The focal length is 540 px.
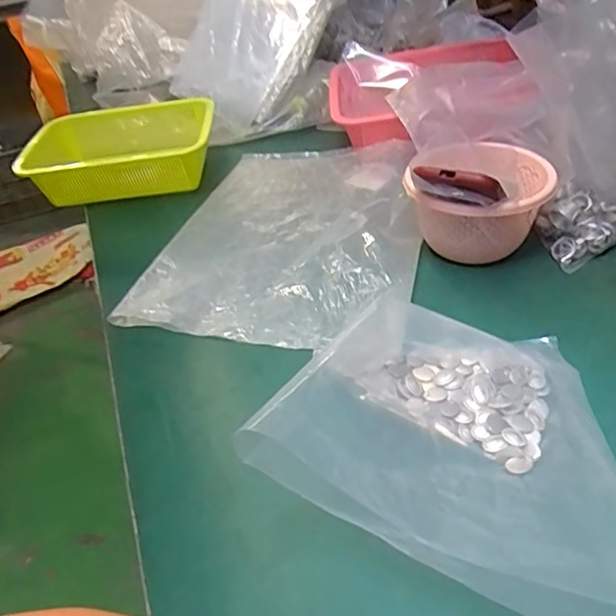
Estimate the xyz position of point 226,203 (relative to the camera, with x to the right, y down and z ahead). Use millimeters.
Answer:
(-110, -141, 731)

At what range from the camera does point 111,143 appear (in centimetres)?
93.5

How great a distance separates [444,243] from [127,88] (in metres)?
0.705

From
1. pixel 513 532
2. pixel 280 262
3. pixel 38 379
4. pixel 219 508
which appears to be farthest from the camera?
pixel 38 379

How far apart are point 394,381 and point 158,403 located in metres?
0.209

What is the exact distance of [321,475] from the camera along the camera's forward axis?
262 mm

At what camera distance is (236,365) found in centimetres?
50.7

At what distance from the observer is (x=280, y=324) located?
0.545 metres

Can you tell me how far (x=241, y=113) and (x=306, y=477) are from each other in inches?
28.38

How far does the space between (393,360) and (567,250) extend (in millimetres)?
242

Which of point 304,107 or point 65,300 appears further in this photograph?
point 65,300

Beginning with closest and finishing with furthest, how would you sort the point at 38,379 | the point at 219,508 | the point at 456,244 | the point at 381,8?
the point at 219,508 < the point at 456,244 < the point at 381,8 < the point at 38,379

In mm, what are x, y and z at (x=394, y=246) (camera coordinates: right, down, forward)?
(96, -68, 605)

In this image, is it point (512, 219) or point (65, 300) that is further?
point (65, 300)

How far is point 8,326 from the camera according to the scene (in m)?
1.796

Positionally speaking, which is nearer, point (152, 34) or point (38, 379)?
point (152, 34)

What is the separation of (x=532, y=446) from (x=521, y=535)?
10.2 cm

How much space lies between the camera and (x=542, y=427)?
416 mm

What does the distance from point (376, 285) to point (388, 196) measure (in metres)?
0.177

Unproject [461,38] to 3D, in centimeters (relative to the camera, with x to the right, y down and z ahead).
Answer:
(25.0, -43.8, 88.5)

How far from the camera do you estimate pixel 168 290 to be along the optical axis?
1.977 ft

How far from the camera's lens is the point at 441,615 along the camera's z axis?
0.330 metres

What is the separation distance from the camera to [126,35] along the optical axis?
0.933 meters
